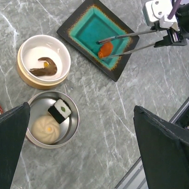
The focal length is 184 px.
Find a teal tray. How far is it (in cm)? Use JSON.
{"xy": [84, 25], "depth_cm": 52.2}
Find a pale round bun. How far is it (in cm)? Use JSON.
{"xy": [46, 127], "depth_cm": 35.9}
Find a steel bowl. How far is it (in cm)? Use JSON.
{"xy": [72, 126], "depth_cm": 39.2}
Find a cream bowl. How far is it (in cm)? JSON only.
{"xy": [28, 53], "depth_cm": 40.7}
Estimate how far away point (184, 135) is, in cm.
8.4
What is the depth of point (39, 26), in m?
0.470
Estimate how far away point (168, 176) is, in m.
0.085
